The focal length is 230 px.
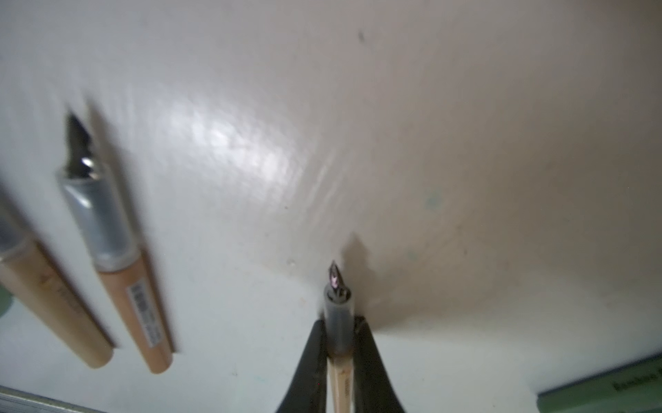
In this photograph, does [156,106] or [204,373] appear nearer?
[156,106]

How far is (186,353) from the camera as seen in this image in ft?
0.403

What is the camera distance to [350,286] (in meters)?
0.083

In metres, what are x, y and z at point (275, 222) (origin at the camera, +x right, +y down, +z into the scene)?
(-0.019, 0.006, 0.070)

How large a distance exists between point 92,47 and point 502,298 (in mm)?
129

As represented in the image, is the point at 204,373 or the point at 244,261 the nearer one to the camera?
the point at 244,261

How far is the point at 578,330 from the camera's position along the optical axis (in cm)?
8.6

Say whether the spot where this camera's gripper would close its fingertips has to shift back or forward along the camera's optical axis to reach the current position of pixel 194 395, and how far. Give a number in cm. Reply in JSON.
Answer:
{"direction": "forward", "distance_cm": 6.2}

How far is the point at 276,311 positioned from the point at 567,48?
0.111 m

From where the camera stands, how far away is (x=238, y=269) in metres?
0.083

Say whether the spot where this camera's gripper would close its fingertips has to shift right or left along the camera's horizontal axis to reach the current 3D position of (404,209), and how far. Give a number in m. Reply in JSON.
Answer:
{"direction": "right", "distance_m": 0.019}

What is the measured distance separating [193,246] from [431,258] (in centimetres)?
7.8

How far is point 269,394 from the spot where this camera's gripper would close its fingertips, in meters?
0.092

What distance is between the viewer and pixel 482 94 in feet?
0.156

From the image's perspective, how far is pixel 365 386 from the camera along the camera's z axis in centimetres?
6.2

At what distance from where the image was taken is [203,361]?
126 millimetres

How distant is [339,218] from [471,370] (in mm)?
101

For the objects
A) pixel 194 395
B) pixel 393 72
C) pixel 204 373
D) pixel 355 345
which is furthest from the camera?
pixel 194 395

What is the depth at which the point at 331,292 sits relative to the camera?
0.080 m

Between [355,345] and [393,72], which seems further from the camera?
[355,345]

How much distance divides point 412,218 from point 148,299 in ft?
0.332

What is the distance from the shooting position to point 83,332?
0.354 ft

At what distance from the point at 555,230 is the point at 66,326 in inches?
7.39

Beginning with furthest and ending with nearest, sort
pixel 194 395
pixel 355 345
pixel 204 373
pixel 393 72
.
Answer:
pixel 194 395 → pixel 204 373 → pixel 355 345 → pixel 393 72

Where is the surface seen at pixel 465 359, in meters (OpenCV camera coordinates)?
(0.056, 0.067, 0.103)

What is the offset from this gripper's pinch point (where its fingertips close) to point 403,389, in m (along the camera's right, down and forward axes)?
(0.036, 0.045, 0.030)

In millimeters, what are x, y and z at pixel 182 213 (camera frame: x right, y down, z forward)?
(-48, 4, 71)
